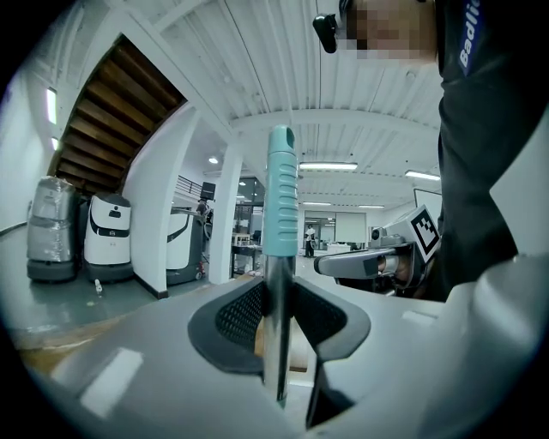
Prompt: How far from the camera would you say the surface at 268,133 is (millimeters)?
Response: roughly 2084mm

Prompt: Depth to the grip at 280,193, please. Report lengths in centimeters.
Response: roughly 8.9cm

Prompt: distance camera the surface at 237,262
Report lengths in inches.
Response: roughly 95.1in

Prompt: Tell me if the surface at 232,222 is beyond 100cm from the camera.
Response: yep

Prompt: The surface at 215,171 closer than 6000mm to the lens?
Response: nope

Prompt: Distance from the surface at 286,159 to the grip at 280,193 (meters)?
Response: roughly 0.029m

